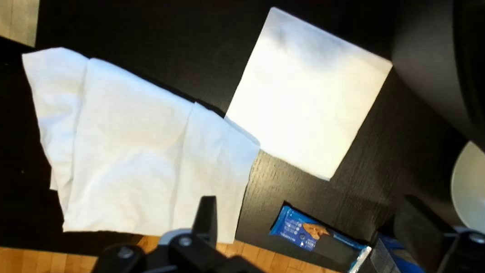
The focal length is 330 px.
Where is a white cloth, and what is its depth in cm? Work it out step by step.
Position in the image: (313, 79)
Edge pixels: (275, 156), (332, 35)
Apparent size = sqrt((332 - 275)**2 + (156 - 35)**2) = 134 px
True size ~ 16.8 cm
Depth = focal length * true size / apparent size = 330 * 16.8 / 134 = 41.4 cm
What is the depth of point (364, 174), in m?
0.46
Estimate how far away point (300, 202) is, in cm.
47.4
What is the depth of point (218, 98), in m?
0.44
